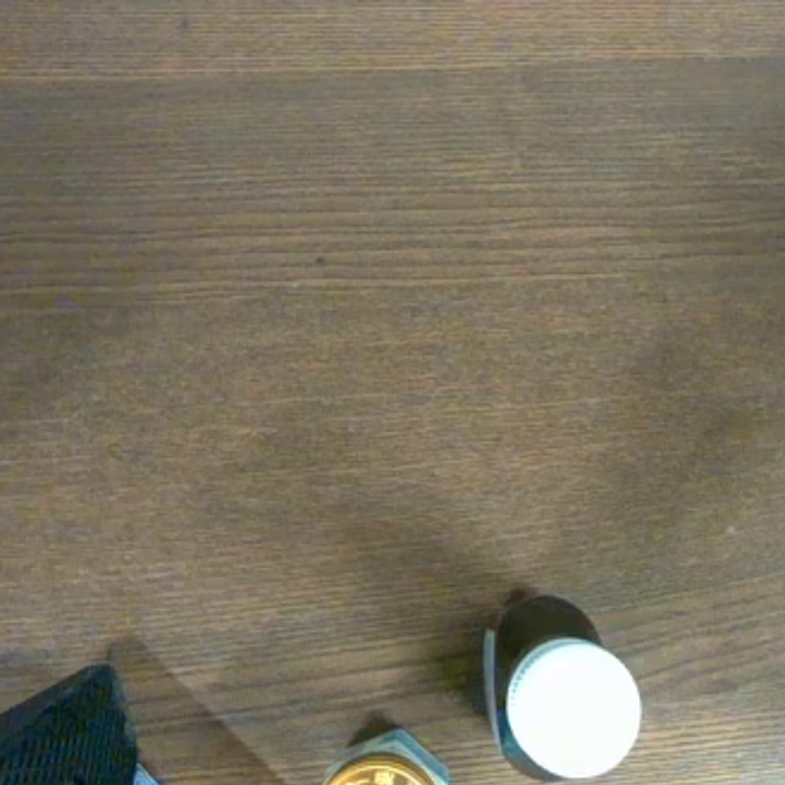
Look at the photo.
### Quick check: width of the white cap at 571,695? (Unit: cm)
3.3cm

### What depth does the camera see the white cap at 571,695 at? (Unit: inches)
7.0in

